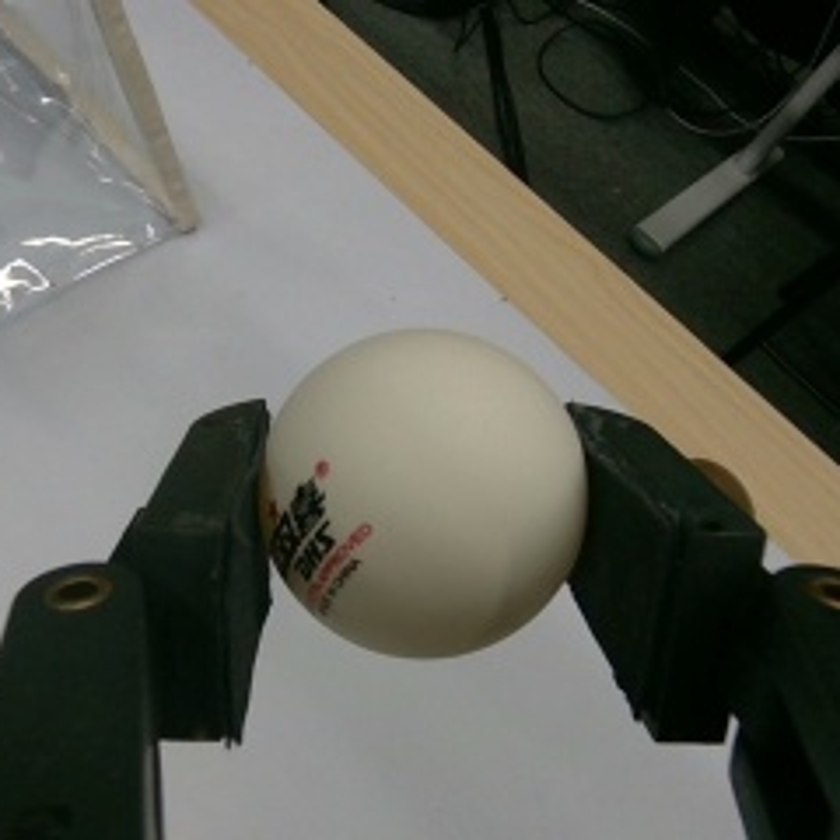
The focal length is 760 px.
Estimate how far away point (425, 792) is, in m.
0.271
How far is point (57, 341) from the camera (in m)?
0.320
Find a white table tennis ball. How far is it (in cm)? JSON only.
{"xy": [421, 491], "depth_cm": 7.9}
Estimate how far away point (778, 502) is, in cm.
39.4
